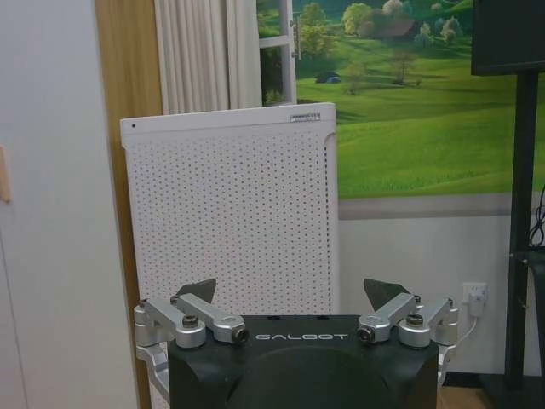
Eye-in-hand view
Give me the depth of the point at (332, 38). No need to be exact. -> 1.2 m
So how far away from us is the point at (122, 286) in this picture? No need to be exact. -> 1.0 m
Range to the point at (40, 249)? No need to be exact. -> 1.0 m
Could you estimate how far the point at (347, 239) is from the camera? No need to be exact. -> 1.3 m
Can you estimate how far the point at (122, 286) is from the point at (528, 270)? No need to be exact. -> 1.3 m
Report the depth value at the point at (398, 66). No need to be exact. -> 1.2 m
What depth would a depth sensor at the camera report for the point at (528, 270)? No need to be exact. -> 1.1 m
Camera-to-point at (496, 206) range? No need to be exact. -> 1.2 m
